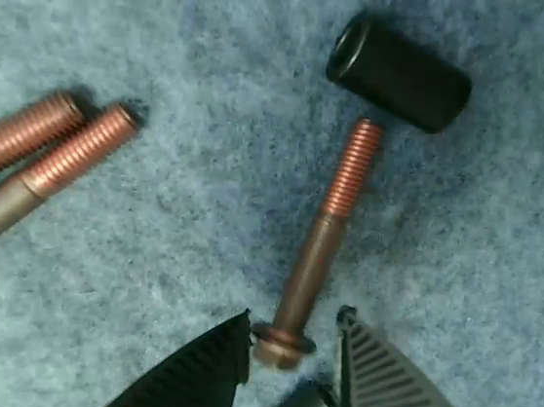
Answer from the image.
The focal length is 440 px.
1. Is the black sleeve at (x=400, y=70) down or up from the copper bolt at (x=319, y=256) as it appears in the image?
up
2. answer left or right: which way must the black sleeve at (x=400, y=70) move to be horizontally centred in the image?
left
